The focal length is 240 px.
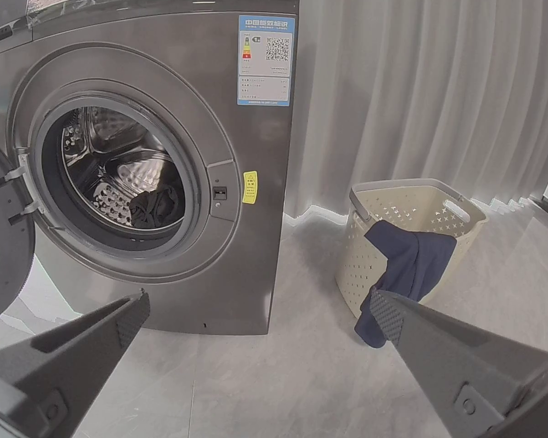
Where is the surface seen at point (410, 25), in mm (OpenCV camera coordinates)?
(537, -692, 632)

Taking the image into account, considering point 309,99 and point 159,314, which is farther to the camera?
point 309,99

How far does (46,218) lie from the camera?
371mm

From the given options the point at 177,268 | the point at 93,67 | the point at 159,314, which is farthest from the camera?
the point at 159,314

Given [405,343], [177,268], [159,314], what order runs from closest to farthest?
[405,343], [177,268], [159,314]

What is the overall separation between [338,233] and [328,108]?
1.740 feet

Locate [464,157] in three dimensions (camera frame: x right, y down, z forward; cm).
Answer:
(104.0, -28.6, 106.0)

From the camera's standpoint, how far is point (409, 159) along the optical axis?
987 mm

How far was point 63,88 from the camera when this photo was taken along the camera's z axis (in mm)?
230

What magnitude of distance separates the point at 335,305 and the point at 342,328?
83 millimetres

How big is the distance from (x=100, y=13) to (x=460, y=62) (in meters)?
1.22

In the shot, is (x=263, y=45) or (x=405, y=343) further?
(x=263, y=45)

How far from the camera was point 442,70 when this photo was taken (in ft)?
2.44

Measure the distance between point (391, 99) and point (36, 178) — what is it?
44.82 inches

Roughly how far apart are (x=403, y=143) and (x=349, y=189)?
0.30m

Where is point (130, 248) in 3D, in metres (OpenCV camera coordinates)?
(-0.290, 0.070, 0.435)

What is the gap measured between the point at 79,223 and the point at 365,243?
659 millimetres

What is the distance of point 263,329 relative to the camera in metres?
0.61

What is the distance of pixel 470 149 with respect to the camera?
1026 mm

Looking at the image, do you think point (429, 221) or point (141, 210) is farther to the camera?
point (429, 221)

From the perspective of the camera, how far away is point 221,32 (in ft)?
0.70

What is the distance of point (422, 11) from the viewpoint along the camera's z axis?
1.876 feet

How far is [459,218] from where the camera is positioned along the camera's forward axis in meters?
0.65
